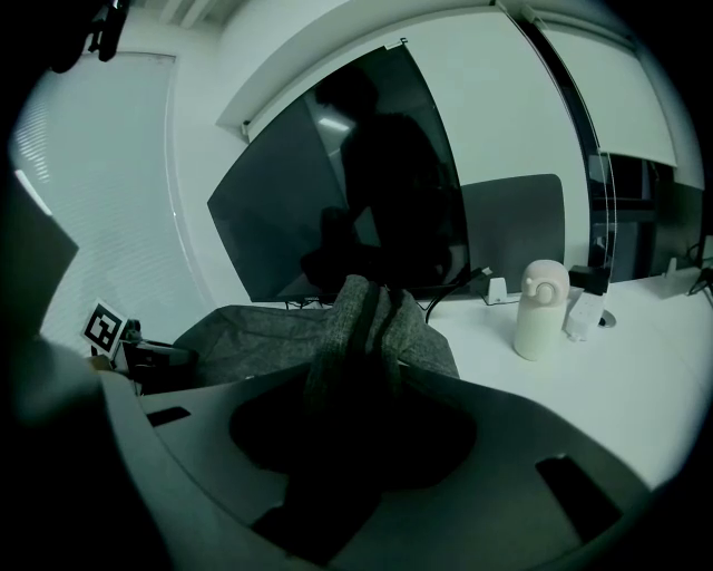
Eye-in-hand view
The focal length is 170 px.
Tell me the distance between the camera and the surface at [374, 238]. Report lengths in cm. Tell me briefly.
About 24.0 cm from the camera.
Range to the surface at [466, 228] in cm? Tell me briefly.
18.5 cm or so.
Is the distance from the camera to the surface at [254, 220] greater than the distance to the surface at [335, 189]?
Yes.
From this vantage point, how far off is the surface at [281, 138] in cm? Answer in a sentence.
The camera is 21.5 cm from the surface at [281, 138].
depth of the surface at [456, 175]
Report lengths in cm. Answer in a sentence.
That's 16.0 cm.
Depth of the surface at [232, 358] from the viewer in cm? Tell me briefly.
Estimated at 23.8 cm.
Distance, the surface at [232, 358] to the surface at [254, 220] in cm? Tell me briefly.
About 28.7 cm.
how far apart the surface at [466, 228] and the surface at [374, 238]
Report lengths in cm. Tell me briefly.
Roughly 12.4 cm.
